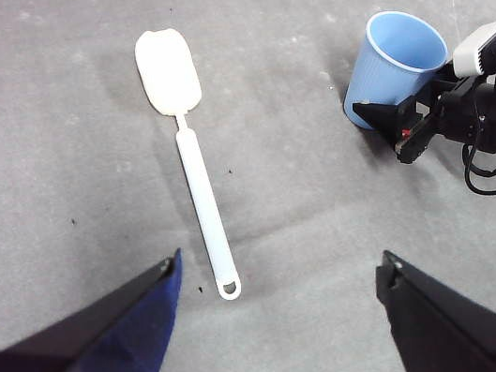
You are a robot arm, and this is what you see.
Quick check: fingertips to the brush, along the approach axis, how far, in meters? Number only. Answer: 0.261
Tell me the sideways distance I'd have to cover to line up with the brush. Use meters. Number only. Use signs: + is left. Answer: 0.080
